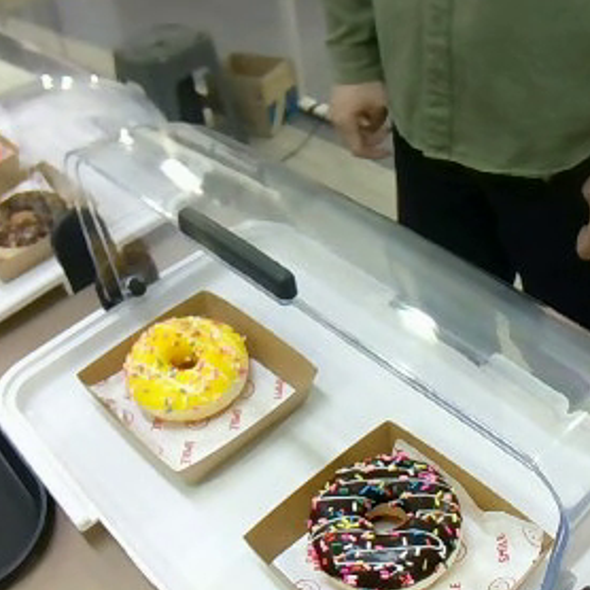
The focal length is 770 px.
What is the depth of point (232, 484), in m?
0.529
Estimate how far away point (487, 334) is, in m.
0.372
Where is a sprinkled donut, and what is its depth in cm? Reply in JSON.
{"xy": [402, 489], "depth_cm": 46.4}
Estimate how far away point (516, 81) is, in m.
0.666
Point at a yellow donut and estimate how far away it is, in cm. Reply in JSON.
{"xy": [185, 368], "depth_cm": 58.1}
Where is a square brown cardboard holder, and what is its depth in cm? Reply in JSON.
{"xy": [270, 351], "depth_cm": 58.6}
